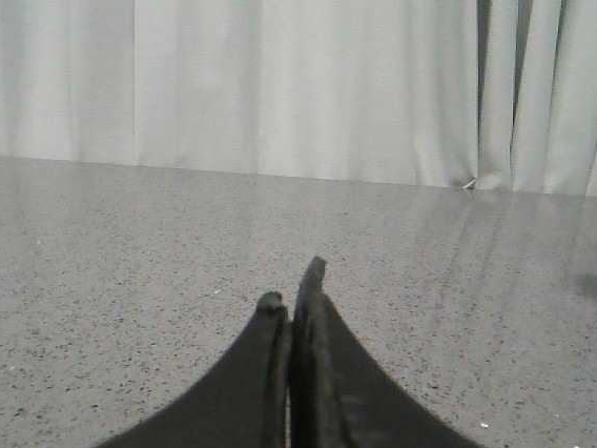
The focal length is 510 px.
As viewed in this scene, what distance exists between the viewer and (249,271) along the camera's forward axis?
434 mm

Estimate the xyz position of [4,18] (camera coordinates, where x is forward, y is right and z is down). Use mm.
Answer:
(710, -404, -283)

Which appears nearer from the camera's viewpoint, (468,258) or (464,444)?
(464,444)

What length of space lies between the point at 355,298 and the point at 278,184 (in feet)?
1.217

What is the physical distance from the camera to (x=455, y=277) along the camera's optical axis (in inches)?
17.94

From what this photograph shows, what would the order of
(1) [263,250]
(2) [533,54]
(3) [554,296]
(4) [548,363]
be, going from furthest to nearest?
(2) [533,54], (1) [263,250], (3) [554,296], (4) [548,363]

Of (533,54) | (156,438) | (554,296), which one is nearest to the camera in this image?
(156,438)

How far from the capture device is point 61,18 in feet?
2.334

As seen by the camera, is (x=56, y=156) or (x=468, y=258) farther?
(x=56, y=156)

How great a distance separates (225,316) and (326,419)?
29.4 cm

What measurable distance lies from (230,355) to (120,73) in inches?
28.81

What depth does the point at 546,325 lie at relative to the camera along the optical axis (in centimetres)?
37.9

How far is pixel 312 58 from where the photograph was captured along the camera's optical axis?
0.740 meters

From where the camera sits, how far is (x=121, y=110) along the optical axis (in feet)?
2.480

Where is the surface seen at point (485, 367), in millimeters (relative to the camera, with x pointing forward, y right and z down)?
(320, 115, 88)

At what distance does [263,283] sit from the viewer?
1.362 ft

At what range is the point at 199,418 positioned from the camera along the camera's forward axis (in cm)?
6.8

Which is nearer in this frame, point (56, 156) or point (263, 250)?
point (263, 250)

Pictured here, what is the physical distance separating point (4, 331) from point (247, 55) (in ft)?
1.731

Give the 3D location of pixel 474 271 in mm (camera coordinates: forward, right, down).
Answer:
(473, 161, 44)

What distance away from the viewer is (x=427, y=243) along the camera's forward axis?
1.766ft

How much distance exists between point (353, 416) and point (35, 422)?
0.759 feet

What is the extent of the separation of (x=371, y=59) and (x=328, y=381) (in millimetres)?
719
